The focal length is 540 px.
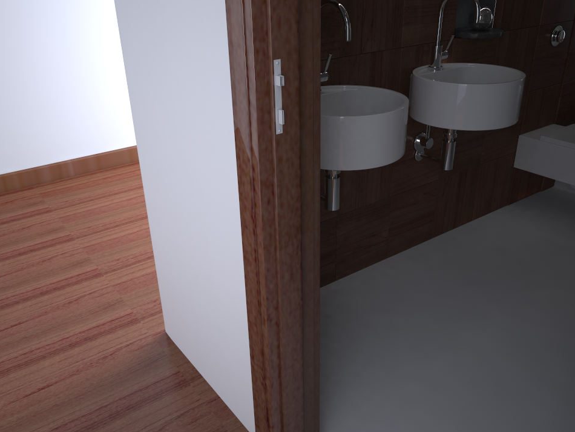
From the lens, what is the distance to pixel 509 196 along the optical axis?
9.81 ft

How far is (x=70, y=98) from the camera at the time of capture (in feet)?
11.2

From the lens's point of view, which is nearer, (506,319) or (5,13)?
(506,319)

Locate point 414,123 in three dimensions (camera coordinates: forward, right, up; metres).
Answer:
(2.31, 0.55, 0.39)

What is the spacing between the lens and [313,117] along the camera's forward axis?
1.10 metres

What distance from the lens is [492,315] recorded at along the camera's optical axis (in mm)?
2106

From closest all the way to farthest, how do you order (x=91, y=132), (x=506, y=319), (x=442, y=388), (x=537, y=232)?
(x=442, y=388)
(x=506, y=319)
(x=537, y=232)
(x=91, y=132)

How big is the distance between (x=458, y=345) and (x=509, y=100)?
904mm

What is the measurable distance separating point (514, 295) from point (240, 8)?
1790 mm

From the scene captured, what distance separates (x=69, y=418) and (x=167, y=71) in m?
1.11

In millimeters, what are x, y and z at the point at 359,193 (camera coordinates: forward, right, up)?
(2249, 300, 94)

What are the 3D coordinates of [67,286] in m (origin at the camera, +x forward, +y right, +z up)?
(2.36, -0.97, -0.31)

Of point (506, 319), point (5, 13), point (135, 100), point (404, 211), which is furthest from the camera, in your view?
point (5, 13)

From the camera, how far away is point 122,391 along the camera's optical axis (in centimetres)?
178

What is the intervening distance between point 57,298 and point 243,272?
51.0 inches

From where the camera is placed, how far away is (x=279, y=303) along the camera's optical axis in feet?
3.89

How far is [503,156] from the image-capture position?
2813 millimetres

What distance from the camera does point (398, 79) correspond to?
216 cm

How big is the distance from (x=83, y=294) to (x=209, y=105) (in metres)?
1.40

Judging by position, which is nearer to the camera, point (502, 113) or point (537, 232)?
point (502, 113)

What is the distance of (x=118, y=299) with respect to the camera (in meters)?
2.26

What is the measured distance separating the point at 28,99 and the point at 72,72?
314mm

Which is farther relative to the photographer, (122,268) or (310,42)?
(122,268)
